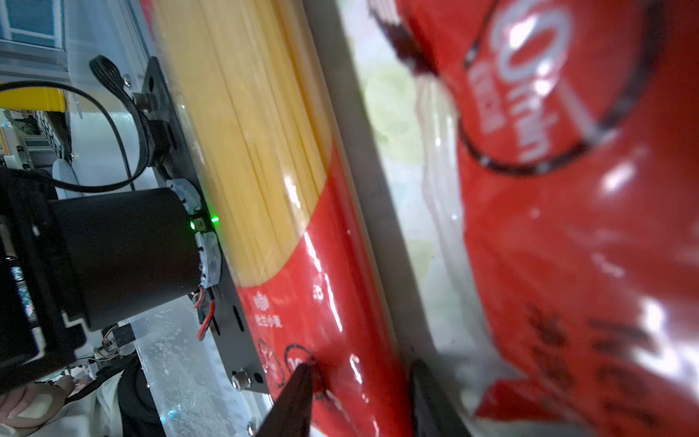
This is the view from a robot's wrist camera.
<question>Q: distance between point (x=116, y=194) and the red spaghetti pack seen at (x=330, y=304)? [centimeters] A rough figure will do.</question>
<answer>roughly 14 cm</answer>
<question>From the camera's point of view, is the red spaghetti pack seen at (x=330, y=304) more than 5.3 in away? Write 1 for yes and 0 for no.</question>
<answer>0</answer>
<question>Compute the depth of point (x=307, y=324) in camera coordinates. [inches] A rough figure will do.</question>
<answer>roughly 3 in</answer>
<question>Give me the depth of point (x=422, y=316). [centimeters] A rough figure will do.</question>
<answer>roughly 9 cm</answer>
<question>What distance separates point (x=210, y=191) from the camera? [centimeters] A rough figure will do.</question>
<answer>roughly 11 cm</answer>
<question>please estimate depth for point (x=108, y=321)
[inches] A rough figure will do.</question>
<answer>roughly 5 in</answer>
